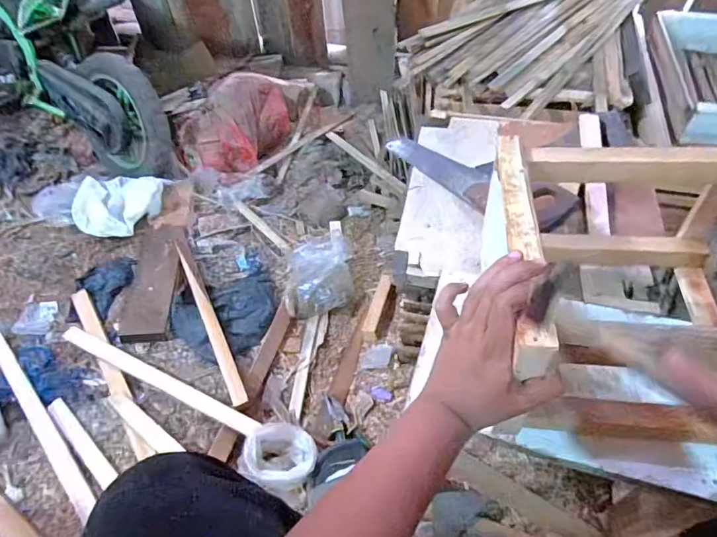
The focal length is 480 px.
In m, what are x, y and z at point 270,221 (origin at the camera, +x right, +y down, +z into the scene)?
(-0.243, -0.130, 1.326)

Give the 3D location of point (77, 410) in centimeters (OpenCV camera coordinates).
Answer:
(-55.1, 27.8, 93.7)

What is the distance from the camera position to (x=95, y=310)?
1.097 m

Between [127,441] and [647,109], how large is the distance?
1.220 m

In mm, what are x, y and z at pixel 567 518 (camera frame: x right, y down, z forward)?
(324, 388, 742)

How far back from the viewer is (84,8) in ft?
4.270

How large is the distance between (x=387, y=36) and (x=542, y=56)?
670 millimetres

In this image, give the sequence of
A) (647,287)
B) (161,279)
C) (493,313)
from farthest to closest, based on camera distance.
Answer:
(161,279) > (647,287) > (493,313)

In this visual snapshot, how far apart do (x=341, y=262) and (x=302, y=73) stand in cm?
89.5

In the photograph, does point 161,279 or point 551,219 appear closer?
point 551,219

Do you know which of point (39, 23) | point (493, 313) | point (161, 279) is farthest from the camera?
point (39, 23)

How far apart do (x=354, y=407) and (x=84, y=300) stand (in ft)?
2.296

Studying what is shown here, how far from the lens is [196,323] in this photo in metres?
1.081

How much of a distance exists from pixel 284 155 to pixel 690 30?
3.698ft

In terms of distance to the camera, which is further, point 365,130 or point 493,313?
point 365,130

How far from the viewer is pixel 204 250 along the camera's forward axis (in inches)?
49.44

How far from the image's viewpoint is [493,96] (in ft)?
3.219

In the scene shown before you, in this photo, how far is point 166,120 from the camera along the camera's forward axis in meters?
1.406

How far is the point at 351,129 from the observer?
1.566 meters

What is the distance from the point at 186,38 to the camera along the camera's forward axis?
1.751m

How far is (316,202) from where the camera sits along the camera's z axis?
136.7 centimetres

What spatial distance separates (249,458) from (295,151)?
1011mm

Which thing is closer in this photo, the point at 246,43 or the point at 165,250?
the point at 165,250
